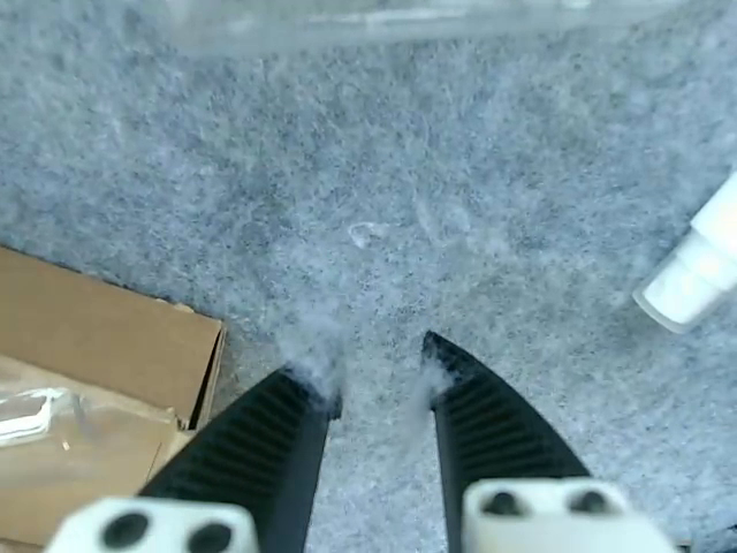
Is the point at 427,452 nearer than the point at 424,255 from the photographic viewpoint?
No

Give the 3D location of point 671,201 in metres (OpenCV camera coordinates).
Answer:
(0.079, -0.020, 0.137)

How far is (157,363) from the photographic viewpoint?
12.9cm

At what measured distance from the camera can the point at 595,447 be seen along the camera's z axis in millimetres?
192

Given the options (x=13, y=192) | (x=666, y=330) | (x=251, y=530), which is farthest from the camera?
(x=666, y=330)

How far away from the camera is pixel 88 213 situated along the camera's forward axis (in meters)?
0.134

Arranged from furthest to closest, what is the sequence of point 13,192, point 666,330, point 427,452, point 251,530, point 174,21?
point 427,452, point 666,330, point 13,192, point 174,21, point 251,530

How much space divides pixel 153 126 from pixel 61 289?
0.162ft

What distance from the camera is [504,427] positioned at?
98mm

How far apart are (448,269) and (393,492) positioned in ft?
0.346

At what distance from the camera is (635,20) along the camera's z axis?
11.2cm

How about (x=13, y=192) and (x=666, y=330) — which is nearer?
(x=13, y=192)

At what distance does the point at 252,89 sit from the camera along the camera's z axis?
0.118 metres

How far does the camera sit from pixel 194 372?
0.133 metres

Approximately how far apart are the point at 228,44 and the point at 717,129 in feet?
0.382

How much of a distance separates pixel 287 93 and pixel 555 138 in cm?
6.5

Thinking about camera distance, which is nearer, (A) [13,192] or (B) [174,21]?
(B) [174,21]

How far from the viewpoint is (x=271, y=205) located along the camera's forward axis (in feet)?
0.440

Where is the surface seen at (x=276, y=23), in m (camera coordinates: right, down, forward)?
(-0.019, -0.053, 0.110)

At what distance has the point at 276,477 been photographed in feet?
0.299

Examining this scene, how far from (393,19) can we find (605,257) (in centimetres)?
8.6

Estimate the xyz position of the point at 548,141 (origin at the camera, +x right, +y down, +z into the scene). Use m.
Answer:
(0.044, -0.033, 0.127)
